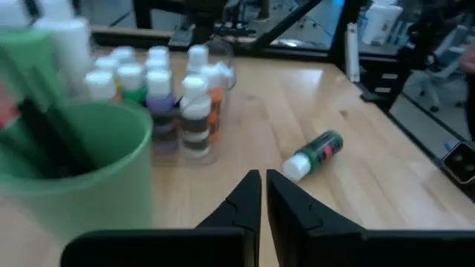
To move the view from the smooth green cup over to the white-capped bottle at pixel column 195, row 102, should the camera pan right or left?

right

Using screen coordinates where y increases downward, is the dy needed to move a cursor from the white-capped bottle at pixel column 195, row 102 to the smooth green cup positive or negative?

positive

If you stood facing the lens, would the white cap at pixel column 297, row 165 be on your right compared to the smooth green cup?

no

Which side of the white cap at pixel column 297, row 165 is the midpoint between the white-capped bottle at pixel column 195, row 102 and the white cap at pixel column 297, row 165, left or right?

left

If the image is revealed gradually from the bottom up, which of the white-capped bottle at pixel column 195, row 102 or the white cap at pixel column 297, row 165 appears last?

the white-capped bottle

